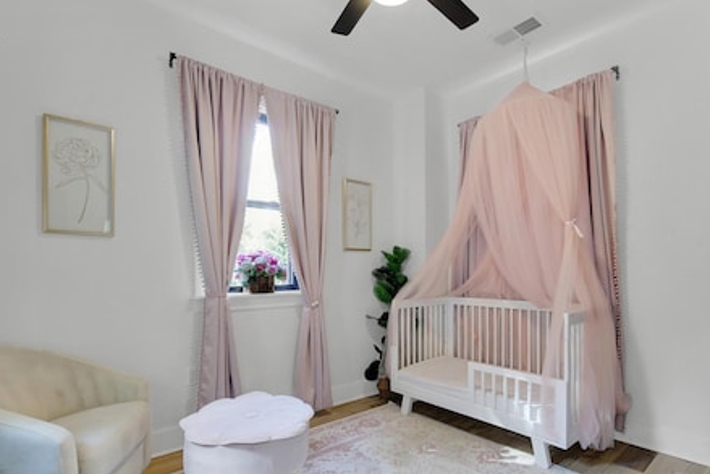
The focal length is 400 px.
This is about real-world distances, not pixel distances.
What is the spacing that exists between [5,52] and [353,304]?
2770mm

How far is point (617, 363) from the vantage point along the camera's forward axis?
2502mm

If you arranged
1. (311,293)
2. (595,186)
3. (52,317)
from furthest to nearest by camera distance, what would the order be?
(311,293) → (595,186) → (52,317)

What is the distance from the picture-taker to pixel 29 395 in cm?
196

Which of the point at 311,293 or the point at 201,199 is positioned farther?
the point at 311,293

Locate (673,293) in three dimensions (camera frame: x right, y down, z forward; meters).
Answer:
(2.04, 0.37, 2.45)

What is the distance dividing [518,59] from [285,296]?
2.68 m

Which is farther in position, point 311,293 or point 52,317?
point 311,293

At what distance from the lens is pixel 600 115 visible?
2784mm

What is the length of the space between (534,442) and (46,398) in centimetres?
266

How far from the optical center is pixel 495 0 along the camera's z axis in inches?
105

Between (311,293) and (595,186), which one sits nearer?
(595,186)

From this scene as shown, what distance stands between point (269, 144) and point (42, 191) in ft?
4.84

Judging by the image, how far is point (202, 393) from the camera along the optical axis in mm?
2659

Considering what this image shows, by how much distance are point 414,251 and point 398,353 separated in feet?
3.64

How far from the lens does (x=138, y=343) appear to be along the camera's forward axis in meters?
2.54

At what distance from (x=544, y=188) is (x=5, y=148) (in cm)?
307

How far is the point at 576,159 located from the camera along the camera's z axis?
2.63 metres

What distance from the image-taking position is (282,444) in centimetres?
171

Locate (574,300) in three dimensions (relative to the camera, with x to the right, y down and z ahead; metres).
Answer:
(1.41, 0.41, 2.47)

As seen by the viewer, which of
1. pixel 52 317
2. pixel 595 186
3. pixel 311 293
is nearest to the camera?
pixel 52 317

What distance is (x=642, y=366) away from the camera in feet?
8.28

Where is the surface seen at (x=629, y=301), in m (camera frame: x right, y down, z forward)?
(1.88, 0.45, 2.62)
